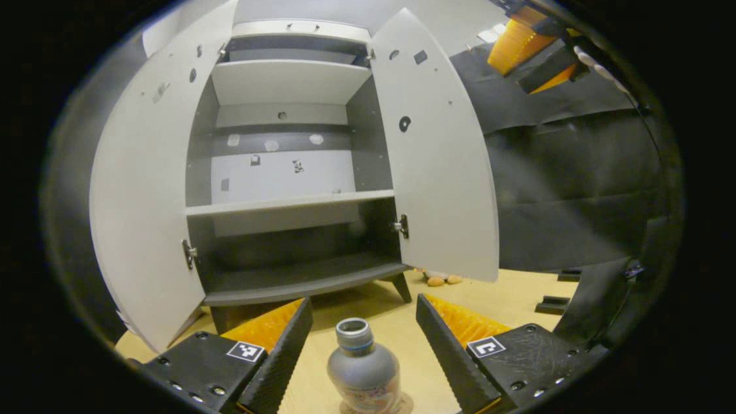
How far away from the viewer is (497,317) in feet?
1.109

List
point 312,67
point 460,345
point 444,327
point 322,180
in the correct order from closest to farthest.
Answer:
1. point 460,345
2. point 444,327
3. point 312,67
4. point 322,180

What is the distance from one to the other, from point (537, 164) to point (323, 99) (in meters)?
0.998

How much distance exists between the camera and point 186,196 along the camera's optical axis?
307 mm

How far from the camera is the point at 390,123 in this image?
0.462m

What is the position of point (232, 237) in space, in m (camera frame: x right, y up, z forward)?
(-0.404, -0.104, 0.522)

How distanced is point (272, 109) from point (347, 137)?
308 mm

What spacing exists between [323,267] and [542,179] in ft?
3.353

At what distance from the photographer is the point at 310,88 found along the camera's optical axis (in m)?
0.573

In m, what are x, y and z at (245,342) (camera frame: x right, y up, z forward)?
(-0.060, -0.076, 0.068)

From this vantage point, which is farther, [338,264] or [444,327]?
[338,264]

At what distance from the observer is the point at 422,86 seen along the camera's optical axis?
1.114ft

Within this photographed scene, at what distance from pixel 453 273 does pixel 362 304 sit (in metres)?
0.332

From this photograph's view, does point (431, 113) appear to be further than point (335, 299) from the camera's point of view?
No

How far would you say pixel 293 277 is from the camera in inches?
18.17

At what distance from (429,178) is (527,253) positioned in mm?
902

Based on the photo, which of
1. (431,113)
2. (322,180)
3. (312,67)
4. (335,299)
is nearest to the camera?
(431,113)

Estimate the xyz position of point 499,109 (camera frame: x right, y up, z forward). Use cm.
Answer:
(66.4, 56.0, 79.2)

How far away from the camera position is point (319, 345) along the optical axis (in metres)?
0.358

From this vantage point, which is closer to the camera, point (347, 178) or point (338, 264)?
point (338, 264)

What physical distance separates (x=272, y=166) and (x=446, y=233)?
54.8cm

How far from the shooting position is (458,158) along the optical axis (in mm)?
304

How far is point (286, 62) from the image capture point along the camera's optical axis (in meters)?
0.401
